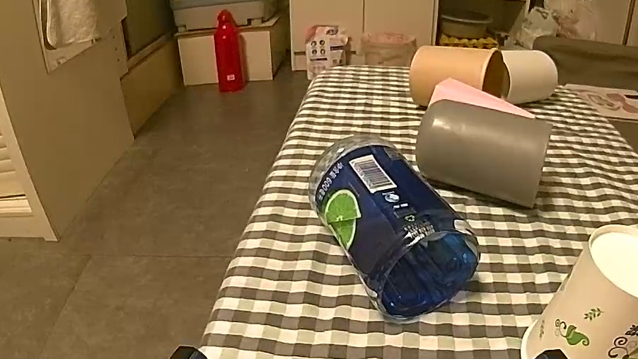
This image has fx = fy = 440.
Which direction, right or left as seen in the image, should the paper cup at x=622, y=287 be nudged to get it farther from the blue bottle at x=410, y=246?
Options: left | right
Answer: right
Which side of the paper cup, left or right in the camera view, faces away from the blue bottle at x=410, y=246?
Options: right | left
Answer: right
